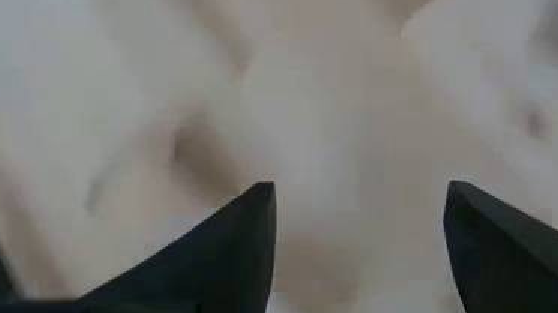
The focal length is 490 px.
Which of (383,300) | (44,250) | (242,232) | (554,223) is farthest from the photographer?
(44,250)

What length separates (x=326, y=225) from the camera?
0.521 feet

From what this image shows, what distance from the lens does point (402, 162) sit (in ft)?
0.486

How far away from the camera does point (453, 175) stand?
0.466 feet

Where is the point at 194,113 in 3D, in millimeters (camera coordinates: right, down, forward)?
(-30, -16, 180)

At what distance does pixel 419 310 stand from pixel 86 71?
154mm

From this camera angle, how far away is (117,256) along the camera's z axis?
0.635 feet

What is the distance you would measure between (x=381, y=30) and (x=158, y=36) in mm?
86

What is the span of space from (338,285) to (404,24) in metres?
0.085

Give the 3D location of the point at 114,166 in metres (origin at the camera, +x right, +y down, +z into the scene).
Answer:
(-0.063, 0.004, 0.194)

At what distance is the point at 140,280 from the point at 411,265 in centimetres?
10.2

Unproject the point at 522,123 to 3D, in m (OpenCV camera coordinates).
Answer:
(0.070, -0.009, 0.134)

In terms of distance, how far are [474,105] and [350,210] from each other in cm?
5.0

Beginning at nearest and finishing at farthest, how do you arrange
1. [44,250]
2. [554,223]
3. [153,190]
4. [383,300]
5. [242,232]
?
1. [242,232]
2. [554,223]
3. [383,300]
4. [153,190]
5. [44,250]

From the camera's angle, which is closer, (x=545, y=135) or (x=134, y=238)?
(x=545, y=135)

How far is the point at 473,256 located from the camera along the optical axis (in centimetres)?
8.9

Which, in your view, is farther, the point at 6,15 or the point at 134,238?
the point at 6,15

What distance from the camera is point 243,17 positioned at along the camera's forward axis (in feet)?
0.562

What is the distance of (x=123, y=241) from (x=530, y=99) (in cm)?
15.1

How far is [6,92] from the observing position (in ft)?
0.721

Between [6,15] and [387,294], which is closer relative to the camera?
[387,294]

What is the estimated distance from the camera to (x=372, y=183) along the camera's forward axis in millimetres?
152

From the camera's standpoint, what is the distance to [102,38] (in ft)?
0.648
